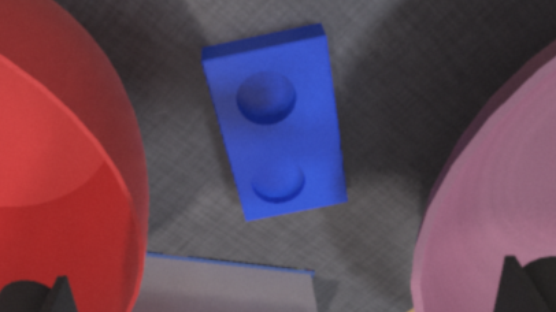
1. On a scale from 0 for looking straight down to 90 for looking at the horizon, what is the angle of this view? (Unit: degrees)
33°
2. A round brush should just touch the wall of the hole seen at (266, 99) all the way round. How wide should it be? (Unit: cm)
1.9 cm
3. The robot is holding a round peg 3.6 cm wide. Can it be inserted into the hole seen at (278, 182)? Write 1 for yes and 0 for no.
0
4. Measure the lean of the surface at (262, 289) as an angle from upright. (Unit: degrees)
0°
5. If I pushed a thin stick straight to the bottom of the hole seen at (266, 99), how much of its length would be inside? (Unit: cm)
0.6 cm
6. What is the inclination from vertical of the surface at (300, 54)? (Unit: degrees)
90°
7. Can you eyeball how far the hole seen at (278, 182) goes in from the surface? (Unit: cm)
0.4 cm
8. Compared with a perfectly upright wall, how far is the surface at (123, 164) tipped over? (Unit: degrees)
0°
